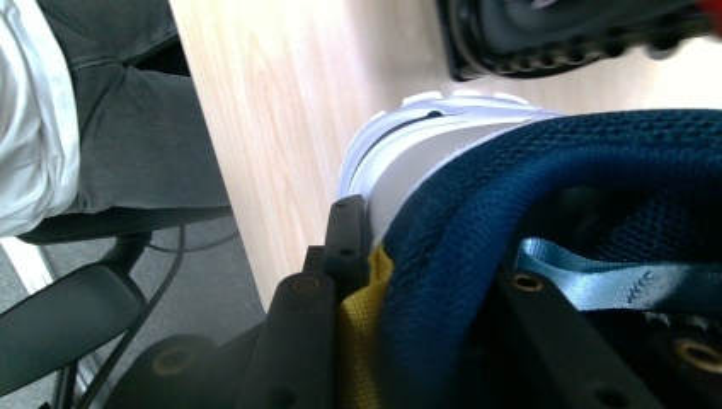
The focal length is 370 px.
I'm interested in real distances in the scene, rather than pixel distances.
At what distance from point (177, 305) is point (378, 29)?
1.111 m

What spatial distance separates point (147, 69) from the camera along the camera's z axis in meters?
0.517

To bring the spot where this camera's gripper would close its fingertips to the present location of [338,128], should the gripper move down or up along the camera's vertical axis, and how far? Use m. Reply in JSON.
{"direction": "up", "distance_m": 0.090}

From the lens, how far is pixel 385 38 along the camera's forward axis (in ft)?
1.273

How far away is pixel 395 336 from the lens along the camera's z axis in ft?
0.223

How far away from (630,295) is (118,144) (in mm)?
543

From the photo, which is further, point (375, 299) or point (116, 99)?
point (116, 99)

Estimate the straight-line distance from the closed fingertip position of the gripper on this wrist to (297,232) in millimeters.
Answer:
341

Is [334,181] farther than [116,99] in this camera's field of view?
No

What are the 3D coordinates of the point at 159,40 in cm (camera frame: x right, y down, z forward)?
(-27.5, -22.4, 50.2)

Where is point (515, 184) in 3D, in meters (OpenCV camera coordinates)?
(0.031, -0.004, 0.073)

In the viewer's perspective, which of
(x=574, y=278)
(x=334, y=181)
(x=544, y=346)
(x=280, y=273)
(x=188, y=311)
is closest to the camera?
(x=544, y=346)

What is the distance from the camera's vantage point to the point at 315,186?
42.7cm

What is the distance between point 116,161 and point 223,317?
0.842 m

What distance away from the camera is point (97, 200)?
19.66 inches

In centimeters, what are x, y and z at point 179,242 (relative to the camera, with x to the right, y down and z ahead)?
(-54.6, 11.7, 111.3)

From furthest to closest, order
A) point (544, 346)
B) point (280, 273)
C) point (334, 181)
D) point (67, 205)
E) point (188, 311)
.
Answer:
point (188, 311) → point (67, 205) → point (280, 273) → point (334, 181) → point (544, 346)

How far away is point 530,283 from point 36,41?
1.770 feet

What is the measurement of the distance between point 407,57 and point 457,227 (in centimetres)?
36.3

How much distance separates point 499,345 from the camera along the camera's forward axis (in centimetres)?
6.9

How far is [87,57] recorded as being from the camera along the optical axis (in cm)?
45.2

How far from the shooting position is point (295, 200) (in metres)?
0.430

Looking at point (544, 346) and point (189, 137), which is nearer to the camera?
point (544, 346)

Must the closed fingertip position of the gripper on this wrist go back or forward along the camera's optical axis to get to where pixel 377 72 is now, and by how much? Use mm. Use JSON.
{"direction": "forward", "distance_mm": 285}

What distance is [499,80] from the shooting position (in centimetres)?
40.6

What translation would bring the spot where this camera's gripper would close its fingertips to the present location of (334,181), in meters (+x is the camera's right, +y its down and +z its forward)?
(-0.038, -0.032, 0.313)

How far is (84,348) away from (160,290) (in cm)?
83.3
